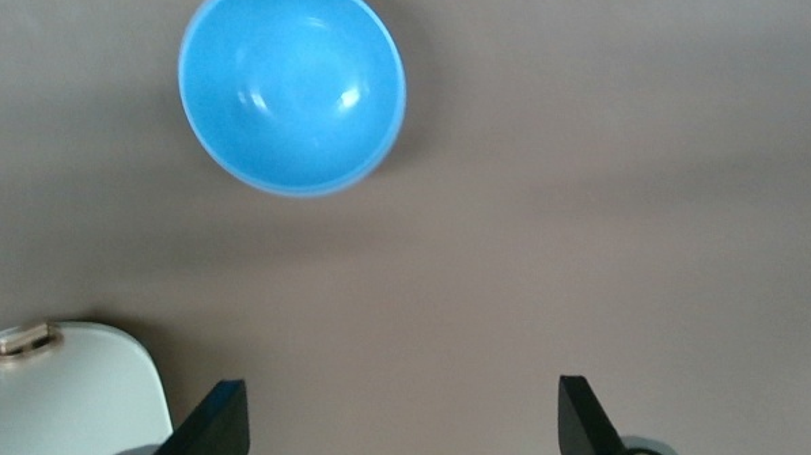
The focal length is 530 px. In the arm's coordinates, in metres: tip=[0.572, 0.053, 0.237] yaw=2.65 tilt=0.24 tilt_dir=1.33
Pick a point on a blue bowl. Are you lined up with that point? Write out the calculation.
Blue bowl: pixel (292, 83)
Where the gripper would land: (405, 170)
Error right in the picture ≈ -0.075 m
Error up in the picture ≈ 0.066 m
Picture right, in the arm's axes = (cos(yaw), sin(yaw)) = (cos(2.65), sin(2.65)) = (-0.882, 0.472)
Picture up, in the arm's axes = (-sin(yaw), cos(yaw)) = (-0.472, -0.882)
Move = error right × picture right + error up × picture up = -0.075 × (-0.882, 0.472) + 0.066 × (-0.472, -0.882) = (0.035, -0.094) m
Goal = tip + move = (0.572, 0.053) + (0.035, -0.094) = (0.607, -0.041) m
Distance to move = √(0.035² + (-0.094)²) = 0.100 m
Lined up (within 0.02 m)? 0.100 ≥ 0.02, so no
